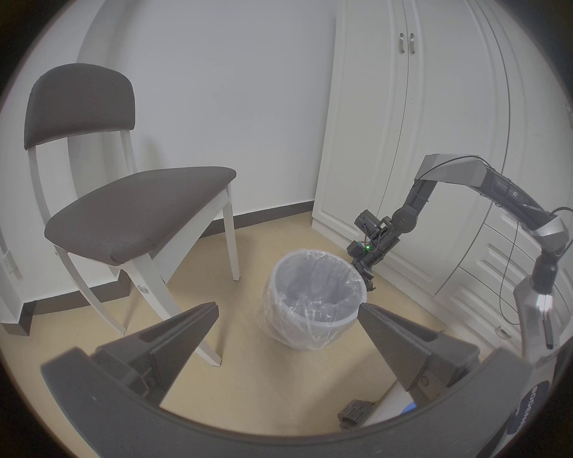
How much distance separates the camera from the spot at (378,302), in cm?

I'd say 55.3 cm.

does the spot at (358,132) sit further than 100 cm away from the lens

nope

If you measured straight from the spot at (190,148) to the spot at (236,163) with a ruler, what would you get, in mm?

Roughly 247 mm in a straight line.

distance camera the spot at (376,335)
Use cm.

Approximately 6.7 cm.

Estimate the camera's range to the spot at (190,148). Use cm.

59.2 cm or so.

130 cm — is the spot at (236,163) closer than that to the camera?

yep

